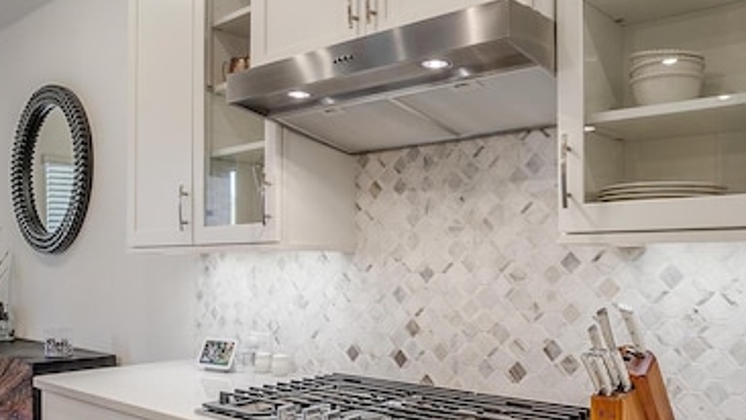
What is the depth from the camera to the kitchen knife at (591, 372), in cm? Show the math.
Opposite edges: (585, 351), (600, 394)
Physical size across the view ≈ 9.9 cm
Size in pixels = √((600 − 585)² + (394 − 351)²) = 46 px
Focal length ≈ 670 px
Distance from the camera = focal length × physical size / size in pixels = 670 × 9.9 / 46 = 144.2 cm
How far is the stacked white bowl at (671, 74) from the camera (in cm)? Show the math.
Opposite edges: (628, 77), (704, 77)
Physical size across the view ≈ 16.2 cm
Size in pixels = 704 − 628 = 76 px
Distance from the camera = focal length × physical size / size in pixels = 670 × 16.2 / 76 = 142.8 cm
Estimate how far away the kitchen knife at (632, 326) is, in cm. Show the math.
Opposite edges: (623, 304), (643, 354)
Physical size across the view ≈ 12.8 cm
Size in pixels = √((643 − 623)² + (354 − 304)²) = 54 px
Distance from the camera = focal length × physical size / size in pixels = 670 × 12.8 / 54 = 158.8 cm
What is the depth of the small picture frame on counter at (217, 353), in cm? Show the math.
Opposite edges: (199, 355), (235, 355)
Physical size across the view ≈ 13.9 cm
Size in pixels = 235 − 199 = 36 px
Distance from the camera = focal length × physical size / size in pixels = 670 × 13.9 / 36 = 258.7 cm
